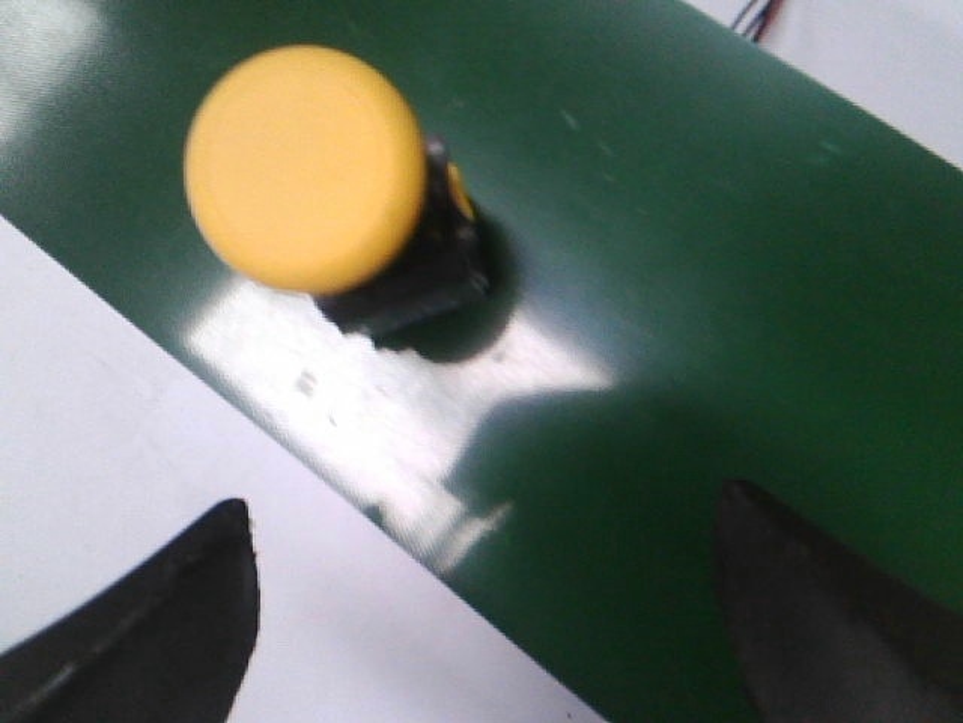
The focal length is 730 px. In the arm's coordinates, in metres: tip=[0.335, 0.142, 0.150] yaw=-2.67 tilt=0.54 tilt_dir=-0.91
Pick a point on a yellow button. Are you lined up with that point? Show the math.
Yellow button: pixel (306, 169)
Where the gripper would land: (517, 521)
Error right in the image ≈ -0.017 m
Error up in the image ≈ 0.049 m
Image right, in the arm's axes = (cos(yaw), sin(yaw)) = (cos(-2.67), sin(-2.67)) = (-0.891, -0.454)
Image up, in the arm's axes = (-sin(yaw), cos(yaw)) = (0.454, -0.891)
Move = error right × image right + error up × image up = -0.017 × (-0.891, -0.454) + 0.049 × (0.454, -0.891) = (0.037, -0.036) m
Target = tip + move = (0.335, 0.142) + (0.037, -0.036) = (0.372, 0.106) m
Distance to move = √(0.037² + (-0.036)²) = 0.052 m
Lined up (within 0.02 m)? 0.052 ≥ 0.02, so no
